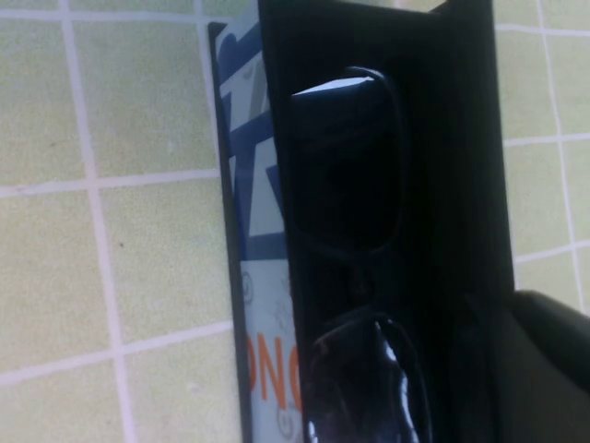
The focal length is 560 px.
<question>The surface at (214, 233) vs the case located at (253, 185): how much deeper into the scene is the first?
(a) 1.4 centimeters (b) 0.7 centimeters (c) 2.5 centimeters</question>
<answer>c</answer>
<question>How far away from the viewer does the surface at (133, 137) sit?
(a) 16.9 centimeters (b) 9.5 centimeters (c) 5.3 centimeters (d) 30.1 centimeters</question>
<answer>a</answer>
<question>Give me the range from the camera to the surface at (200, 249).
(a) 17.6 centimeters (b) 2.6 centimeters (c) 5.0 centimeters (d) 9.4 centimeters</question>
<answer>a</answer>
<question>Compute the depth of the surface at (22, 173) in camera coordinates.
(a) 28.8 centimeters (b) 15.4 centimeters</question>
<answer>b</answer>
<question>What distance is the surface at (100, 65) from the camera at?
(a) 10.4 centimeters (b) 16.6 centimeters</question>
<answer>b</answer>
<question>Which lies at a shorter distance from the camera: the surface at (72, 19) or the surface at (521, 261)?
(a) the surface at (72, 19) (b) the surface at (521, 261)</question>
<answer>a</answer>
